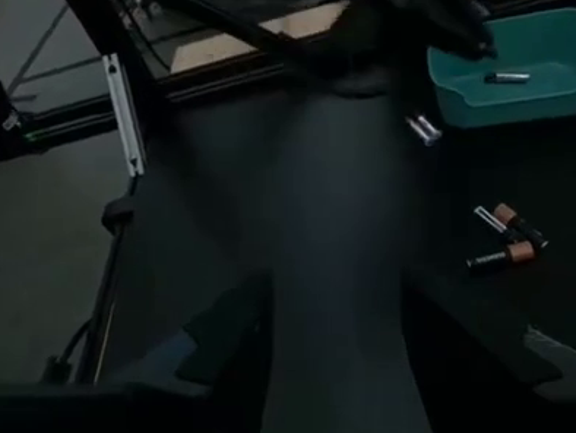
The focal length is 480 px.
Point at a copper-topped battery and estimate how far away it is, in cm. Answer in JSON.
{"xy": [506, 214], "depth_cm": 38.9}
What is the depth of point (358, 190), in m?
0.467
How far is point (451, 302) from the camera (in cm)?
8.4
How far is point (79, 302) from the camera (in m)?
1.618
